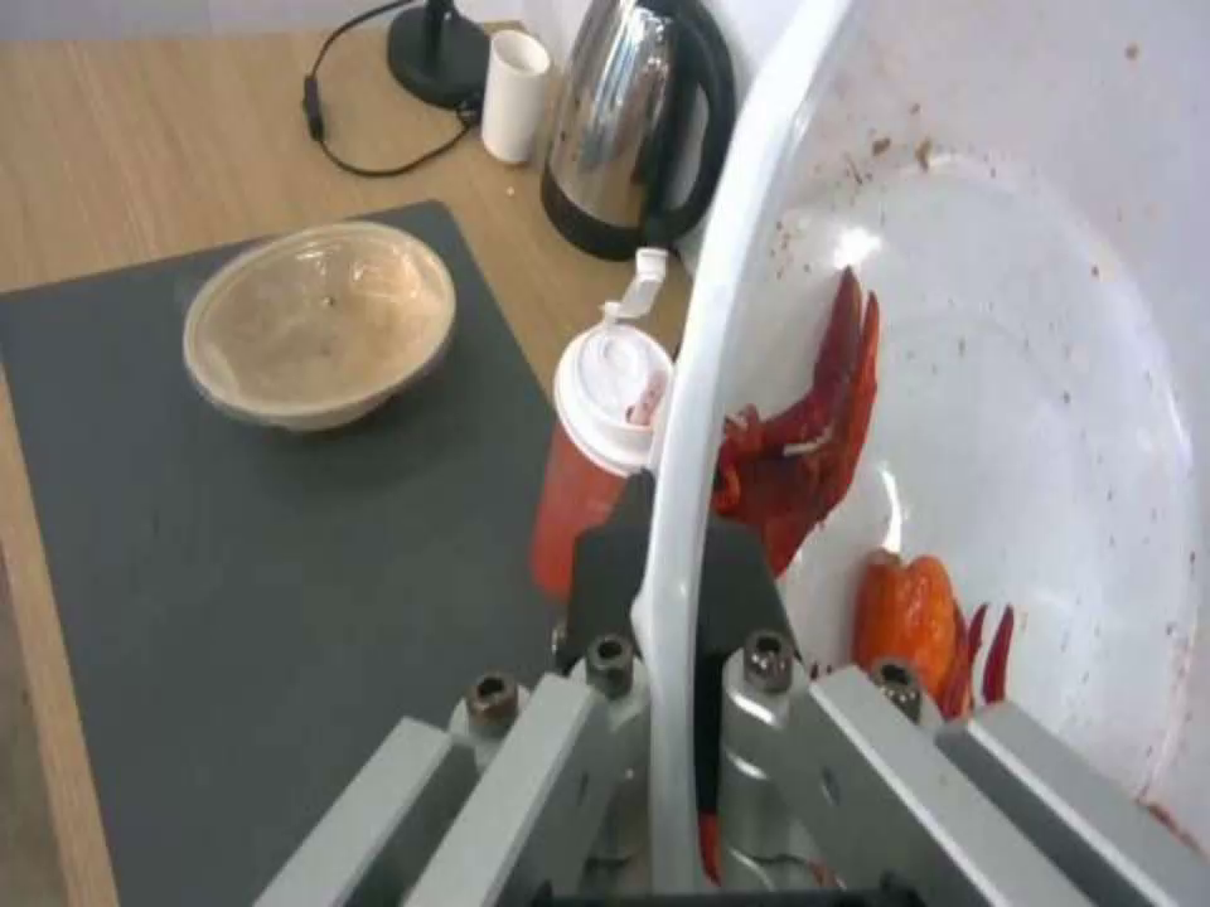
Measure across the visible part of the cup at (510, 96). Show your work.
Actual size: about 6.8 cm
Edges: (486, 94), (543, 100)
Size in pixels = sqrt((543 - 486)^2 + (100 - 94)^2) = 57 px
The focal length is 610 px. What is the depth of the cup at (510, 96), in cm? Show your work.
Depth = focal length * actual size / size in pixels = 610 * 6.8 / 57 = 72.8 cm
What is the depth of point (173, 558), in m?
0.449
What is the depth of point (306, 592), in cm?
46.9
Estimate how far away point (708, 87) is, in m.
0.607
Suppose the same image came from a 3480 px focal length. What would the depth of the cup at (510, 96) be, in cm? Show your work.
Depth = focal length * actual size / size in pixels = 3480 * 6.8 / 57 = 415.2 cm
